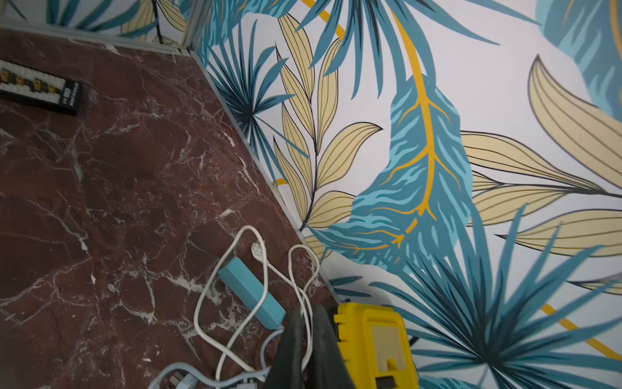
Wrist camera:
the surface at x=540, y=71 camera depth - 0.326 m
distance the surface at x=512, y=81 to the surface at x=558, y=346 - 0.453 m
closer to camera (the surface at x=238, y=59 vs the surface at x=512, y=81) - The surface at x=512, y=81
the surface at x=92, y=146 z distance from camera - 0.410 m
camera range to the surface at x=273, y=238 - 0.581 m
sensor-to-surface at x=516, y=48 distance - 0.332 m
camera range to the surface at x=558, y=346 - 0.401 m
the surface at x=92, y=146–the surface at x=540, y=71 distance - 0.764 m
